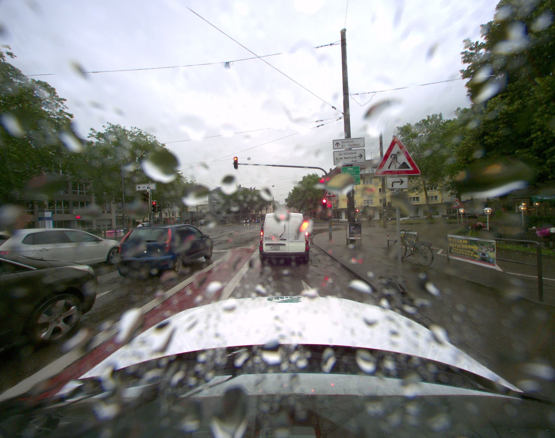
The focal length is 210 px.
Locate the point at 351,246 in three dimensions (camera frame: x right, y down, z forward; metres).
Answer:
(3.82, 1.56, 11.26)

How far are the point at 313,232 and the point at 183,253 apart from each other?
4.03 metres

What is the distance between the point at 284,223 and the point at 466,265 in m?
6.28

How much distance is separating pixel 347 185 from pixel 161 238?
31.1 ft

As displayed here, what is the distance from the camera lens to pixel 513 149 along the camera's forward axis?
1332 cm

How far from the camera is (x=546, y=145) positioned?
1159 cm

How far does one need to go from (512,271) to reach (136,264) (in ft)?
37.2

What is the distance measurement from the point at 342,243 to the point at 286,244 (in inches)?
264

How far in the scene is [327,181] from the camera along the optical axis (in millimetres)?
12009

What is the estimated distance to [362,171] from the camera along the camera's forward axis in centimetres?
1139

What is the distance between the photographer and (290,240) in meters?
6.98

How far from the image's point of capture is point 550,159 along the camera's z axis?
1121cm

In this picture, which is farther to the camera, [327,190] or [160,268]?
[327,190]

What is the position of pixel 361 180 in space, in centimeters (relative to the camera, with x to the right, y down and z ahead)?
(439, -204, 1143)

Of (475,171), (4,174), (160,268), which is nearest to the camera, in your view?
(160,268)

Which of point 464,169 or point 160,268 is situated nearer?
point 160,268

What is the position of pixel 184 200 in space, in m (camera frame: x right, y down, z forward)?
(-35.51, -6.24, 75.80)

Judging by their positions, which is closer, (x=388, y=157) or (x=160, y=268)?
(x=388, y=157)

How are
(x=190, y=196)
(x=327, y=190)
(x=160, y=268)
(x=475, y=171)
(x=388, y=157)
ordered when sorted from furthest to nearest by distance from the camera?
(x=190, y=196), (x=475, y=171), (x=327, y=190), (x=160, y=268), (x=388, y=157)

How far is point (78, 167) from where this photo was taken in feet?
117

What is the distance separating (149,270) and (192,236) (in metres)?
1.73

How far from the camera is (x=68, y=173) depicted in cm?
3692

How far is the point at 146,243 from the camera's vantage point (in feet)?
18.1
